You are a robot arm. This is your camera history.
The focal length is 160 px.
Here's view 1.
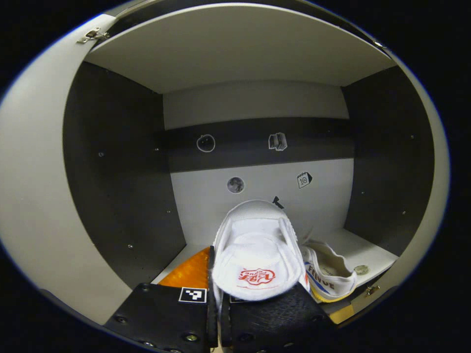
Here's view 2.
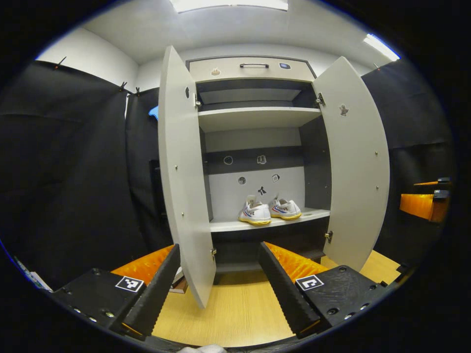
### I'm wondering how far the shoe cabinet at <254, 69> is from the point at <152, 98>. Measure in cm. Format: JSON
{"answer_cm": 83.7}

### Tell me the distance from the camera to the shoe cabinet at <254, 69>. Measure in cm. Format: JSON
{"answer_cm": 45.2}

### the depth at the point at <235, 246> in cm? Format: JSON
{"answer_cm": 63.9}

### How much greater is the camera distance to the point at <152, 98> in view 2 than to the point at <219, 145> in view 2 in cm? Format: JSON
{"answer_cm": 16.7}

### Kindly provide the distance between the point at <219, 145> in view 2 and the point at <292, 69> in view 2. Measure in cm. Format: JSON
{"answer_cm": 52.2}

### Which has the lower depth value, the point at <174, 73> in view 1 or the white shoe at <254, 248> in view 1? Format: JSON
{"answer": "white shoe at <254, 248> in view 1"}

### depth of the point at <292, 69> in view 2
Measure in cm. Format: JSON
{"answer_cm": 44.8}

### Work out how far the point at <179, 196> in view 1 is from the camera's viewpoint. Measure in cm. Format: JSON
{"answer_cm": 37.1}

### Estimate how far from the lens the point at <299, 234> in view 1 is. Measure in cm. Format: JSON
{"answer_cm": 38.8}

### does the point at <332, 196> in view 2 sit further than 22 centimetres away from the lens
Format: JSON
{"answer": true}

